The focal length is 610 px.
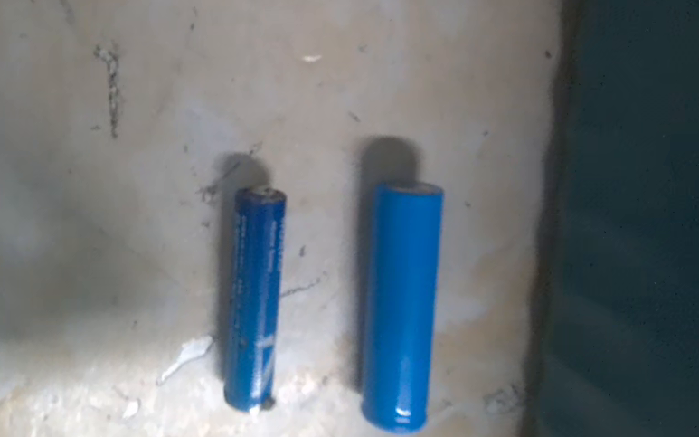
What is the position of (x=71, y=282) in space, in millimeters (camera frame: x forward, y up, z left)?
(113, -12, 55)

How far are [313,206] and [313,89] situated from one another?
0.076 feet

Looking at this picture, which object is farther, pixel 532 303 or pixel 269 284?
pixel 532 303

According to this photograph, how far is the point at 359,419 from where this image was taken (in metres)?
0.15

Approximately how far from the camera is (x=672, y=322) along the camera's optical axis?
116mm

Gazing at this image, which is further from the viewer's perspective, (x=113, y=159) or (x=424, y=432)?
(x=424, y=432)

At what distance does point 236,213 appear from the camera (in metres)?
0.12

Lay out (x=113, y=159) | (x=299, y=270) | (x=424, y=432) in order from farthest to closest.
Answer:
1. (x=424, y=432)
2. (x=299, y=270)
3. (x=113, y=159)

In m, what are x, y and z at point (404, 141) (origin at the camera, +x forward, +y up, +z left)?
(0.134, 0.016, -0.010)

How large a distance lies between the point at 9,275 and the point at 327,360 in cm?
7.0

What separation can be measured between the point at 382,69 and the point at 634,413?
0.07 meters

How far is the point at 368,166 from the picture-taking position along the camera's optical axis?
132mm

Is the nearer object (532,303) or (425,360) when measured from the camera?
(425,360)

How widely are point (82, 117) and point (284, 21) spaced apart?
0.04m

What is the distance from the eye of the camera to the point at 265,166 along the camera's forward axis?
0.12 metres

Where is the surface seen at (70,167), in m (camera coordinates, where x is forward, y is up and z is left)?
(0.108, 0.009, 0.054)

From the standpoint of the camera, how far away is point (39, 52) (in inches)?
3.98

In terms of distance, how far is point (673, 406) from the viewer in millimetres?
117

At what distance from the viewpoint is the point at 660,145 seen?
4.66 inches

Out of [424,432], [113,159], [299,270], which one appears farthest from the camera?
[424,432]

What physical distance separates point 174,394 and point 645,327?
0.294 ft

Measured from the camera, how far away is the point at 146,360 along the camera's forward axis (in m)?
0.12

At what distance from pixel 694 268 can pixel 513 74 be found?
0.165ft
